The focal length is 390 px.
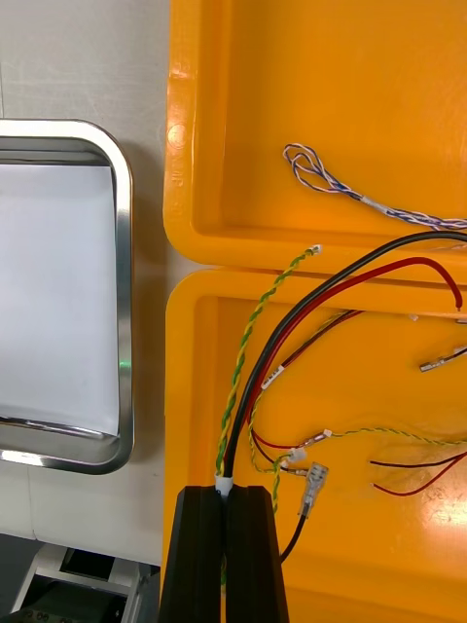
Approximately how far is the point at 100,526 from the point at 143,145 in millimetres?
334

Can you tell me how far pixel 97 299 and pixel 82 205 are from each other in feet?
0.229

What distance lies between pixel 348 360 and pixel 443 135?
15.7 centimetres

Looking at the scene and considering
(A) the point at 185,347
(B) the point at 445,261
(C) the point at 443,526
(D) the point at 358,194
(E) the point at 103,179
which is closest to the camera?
(B) the point at 445,261

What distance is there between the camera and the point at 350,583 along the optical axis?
0.323 meters

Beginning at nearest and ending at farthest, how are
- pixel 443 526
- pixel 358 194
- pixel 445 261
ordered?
pixel 445 261
pixel 358 194
pixel 443 526

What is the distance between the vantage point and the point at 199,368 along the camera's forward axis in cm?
24.6

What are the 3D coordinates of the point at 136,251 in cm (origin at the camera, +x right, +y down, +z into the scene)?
(-6.6, -4.4, 28.5)

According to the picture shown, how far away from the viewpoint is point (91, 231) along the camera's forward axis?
0.283 m

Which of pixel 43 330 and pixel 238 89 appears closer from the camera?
pixel 238 89

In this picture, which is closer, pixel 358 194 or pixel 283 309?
pixel 358 194

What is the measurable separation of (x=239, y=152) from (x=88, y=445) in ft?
0.837

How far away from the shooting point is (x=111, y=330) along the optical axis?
0.299m

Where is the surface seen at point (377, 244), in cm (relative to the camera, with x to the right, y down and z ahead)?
(8.7, -3.8, 22.0)

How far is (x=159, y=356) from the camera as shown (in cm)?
30.3

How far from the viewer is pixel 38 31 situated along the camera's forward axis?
258 mm

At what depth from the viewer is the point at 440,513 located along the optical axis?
295 millimetres

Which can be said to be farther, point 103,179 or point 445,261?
point 103,179

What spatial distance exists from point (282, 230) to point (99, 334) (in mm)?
161

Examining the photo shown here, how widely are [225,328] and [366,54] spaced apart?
0.197m

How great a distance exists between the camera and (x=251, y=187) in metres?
0.259

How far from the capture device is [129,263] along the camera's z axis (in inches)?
9.96

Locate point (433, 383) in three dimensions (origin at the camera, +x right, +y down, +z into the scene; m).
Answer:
(0.148, 0.051, 0.271)
